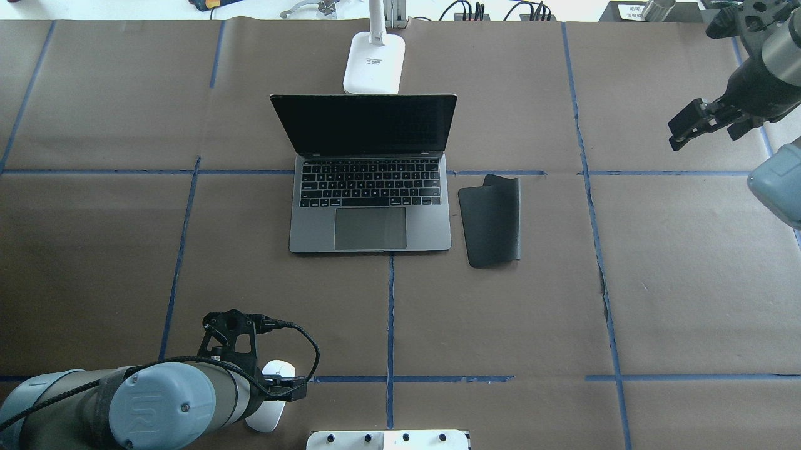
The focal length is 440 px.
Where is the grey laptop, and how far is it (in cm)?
(370, 175), 89.0 cm
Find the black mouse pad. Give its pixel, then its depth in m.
(491, 210), 0.862 m
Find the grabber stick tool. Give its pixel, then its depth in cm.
(326, 7), 116.9 cm
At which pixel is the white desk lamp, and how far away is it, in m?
(373, 65), 0.966 m
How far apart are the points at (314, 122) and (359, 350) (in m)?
0.47
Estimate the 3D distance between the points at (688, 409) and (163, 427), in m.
0.80
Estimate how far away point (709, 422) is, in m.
0.74
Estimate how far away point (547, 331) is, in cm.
78.9
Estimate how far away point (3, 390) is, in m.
0.74
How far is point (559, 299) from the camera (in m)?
0.81
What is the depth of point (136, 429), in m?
0.37
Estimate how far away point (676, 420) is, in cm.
73.8
